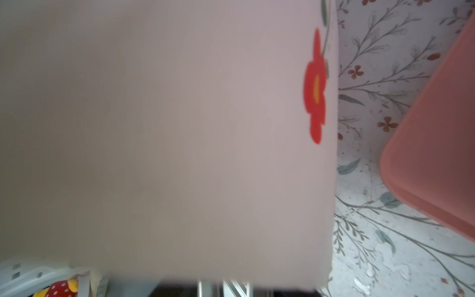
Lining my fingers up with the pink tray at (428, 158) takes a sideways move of 17.1 cm right.
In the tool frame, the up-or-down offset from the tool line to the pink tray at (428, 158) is 1.2 cm up.
